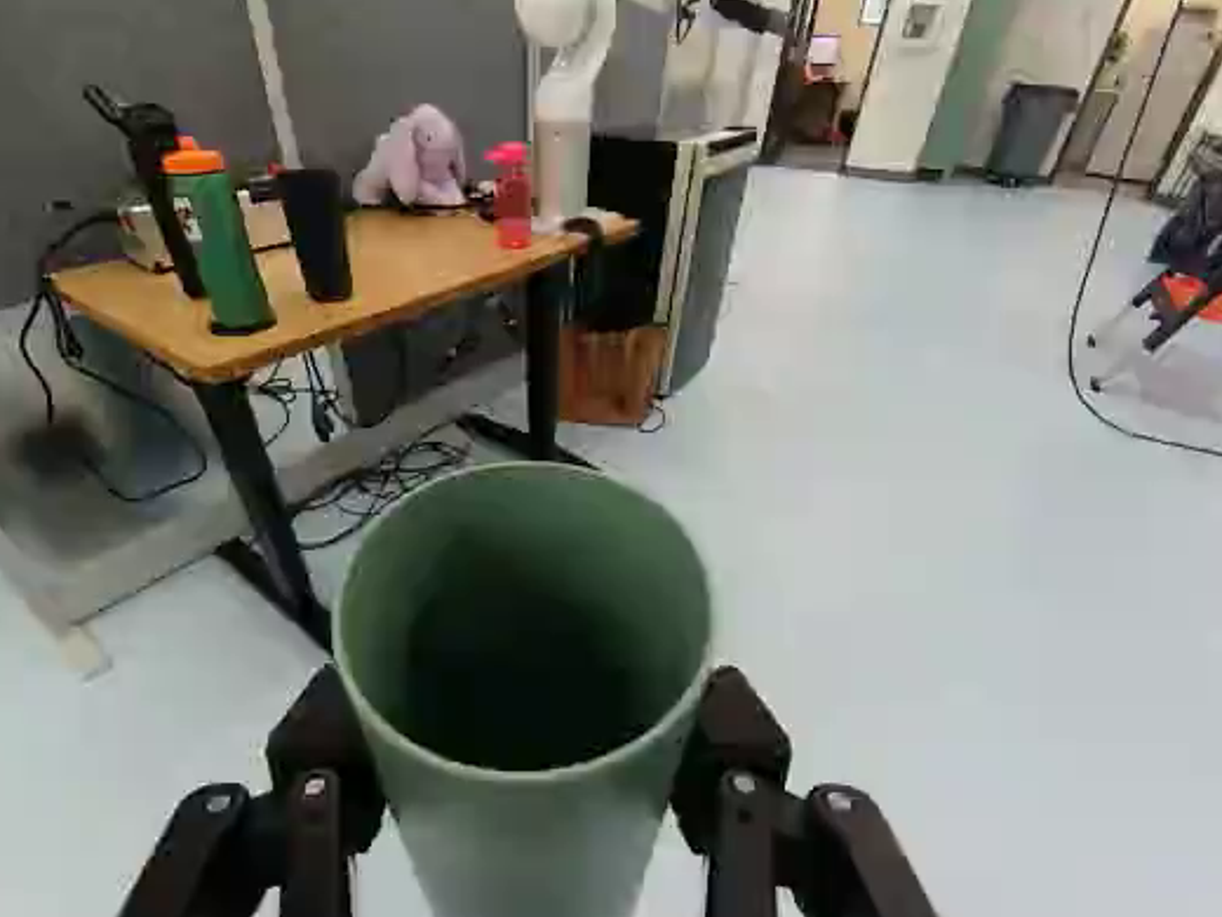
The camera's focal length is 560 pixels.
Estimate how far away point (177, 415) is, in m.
1.290
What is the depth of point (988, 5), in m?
5.204
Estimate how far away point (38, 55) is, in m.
0.860
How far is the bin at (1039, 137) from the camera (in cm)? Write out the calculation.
Actual size ≈ 72.9 cm
Endpoints: (998, 125), (1066, 145)
Apparent size = √((1066 - 998)² + (145 - 125)²) = 71 px
Distance = focal length · actual size / apparent size = 560 · 72.9 / 71 = 575.0 cm
